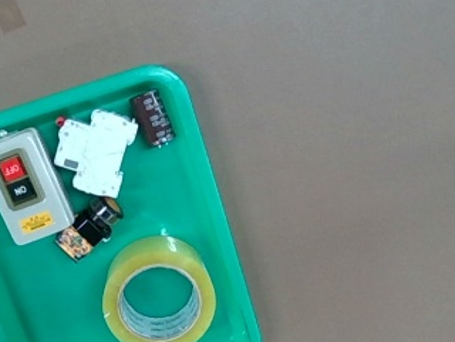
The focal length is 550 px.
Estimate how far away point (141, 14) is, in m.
0.53
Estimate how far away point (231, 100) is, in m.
0.55
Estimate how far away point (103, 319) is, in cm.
59.3
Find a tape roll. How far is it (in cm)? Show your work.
Pixel: (164, 335)
Endpoints: (104, 295), (215, 295)
Size in the image = 215 - 104 = 111 px
True size: about 10.8 cm
Distance = focal length * true size / size in the image = 550 * 10.8 / 111 = 53.5 cm
